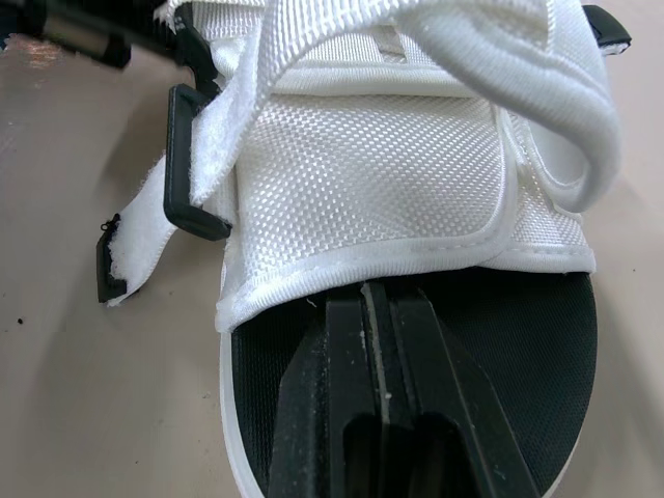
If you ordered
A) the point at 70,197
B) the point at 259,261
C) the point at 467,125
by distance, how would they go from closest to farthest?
the point at 259,261, the point at 467,125, the point at 70,197

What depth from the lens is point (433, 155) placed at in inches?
3.86

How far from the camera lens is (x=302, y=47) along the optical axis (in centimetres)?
6.4

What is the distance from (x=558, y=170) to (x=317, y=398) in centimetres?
9.1

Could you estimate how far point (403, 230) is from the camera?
3.35 inches

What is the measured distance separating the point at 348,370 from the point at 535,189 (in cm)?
8.4

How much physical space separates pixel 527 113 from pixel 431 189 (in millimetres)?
27

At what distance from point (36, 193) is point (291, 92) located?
0.10m

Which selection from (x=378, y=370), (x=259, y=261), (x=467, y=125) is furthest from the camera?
(x=467, y=125)

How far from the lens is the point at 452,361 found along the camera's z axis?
66 millimetres

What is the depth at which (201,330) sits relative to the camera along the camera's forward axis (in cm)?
11.0

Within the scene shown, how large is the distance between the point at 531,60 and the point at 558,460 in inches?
3.50

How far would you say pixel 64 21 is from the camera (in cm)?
12.2

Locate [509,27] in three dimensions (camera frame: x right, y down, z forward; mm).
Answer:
(27, -34, 61)

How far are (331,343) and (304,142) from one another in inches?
1.98

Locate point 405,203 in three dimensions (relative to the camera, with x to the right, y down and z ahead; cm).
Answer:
(1.6, -1.0, 8.8)

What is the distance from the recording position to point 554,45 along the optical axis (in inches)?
2.61

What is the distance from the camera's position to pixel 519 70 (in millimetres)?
62

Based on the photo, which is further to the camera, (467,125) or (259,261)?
(467,125)

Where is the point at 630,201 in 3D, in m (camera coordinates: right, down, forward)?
(0.120, -0.019, 0.161)

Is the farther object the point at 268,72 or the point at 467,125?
the point at 467,125

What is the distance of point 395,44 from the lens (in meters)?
0.11

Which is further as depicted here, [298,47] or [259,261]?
[259,261]
